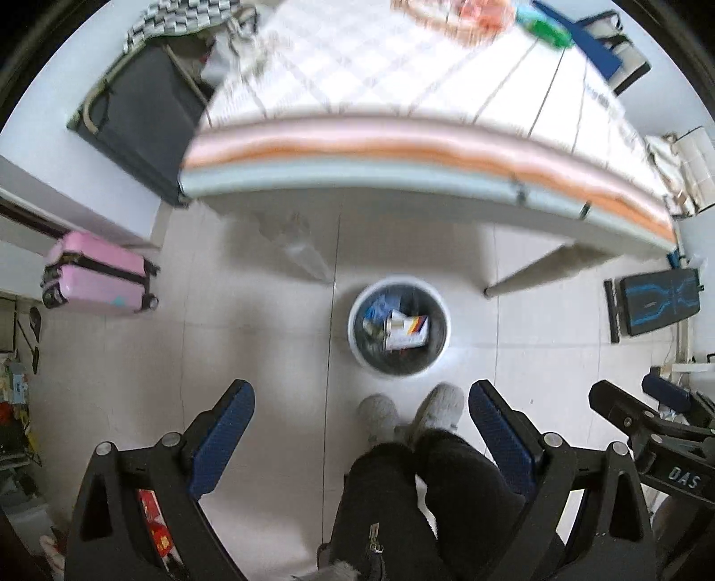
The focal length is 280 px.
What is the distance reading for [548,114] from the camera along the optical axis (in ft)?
0.685

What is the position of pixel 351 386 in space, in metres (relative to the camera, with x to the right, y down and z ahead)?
(-0.026, 0.256, 0.851)

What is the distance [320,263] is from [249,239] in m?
0.443

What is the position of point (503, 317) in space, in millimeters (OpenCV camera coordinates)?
(499, 42, 870)

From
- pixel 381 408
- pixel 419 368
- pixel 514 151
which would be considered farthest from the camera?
pixel 381 408

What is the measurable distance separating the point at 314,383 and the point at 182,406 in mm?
546

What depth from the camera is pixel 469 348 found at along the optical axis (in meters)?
0.859

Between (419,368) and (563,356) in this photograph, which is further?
(563,356)

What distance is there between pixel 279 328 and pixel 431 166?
0.774m

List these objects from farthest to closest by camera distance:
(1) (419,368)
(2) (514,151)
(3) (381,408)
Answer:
(3) (381,408)
(1) (419,368)
(2) (514,151)

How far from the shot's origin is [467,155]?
202 mm

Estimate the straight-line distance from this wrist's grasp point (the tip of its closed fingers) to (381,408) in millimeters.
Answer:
724

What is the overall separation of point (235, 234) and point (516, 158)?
0.964 m

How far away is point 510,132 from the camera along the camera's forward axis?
20.5 centimetres

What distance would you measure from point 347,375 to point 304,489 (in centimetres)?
45.4

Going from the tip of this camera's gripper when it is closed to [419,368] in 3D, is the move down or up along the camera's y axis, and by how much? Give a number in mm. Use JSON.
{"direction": "down", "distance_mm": 112}

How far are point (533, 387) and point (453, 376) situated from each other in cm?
33.4

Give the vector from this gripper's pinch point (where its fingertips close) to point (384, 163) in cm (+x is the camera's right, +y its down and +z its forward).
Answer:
(2.0, -15.3, 7.7)

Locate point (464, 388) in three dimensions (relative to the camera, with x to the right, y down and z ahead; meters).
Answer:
(0.343, 0.272, 0.842)

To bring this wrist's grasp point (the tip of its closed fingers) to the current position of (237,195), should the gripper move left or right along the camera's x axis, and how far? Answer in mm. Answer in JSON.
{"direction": "left", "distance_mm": 125}

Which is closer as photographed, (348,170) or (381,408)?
(348,170)

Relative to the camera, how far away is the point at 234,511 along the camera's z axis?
0.788 meters

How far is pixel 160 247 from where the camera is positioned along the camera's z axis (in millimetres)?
941

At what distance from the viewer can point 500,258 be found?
2.944ft

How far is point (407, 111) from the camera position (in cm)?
21.0

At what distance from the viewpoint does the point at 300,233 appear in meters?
0.429

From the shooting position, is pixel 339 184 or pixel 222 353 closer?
pixel 339 184
